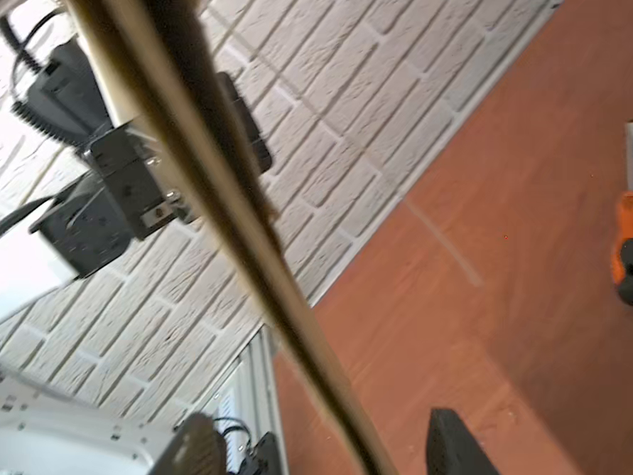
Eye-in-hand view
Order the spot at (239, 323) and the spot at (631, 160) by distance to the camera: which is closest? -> Pretty sure it's the spot at (631, 160).
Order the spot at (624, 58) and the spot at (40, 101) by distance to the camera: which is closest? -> Pretty sure it's the spot at (40, 101).
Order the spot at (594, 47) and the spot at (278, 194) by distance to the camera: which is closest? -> Pretty sure it's the spot at (594, 47).
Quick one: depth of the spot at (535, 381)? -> Close to 42.5 cm.
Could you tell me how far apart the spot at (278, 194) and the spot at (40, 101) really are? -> ~44.1 cm
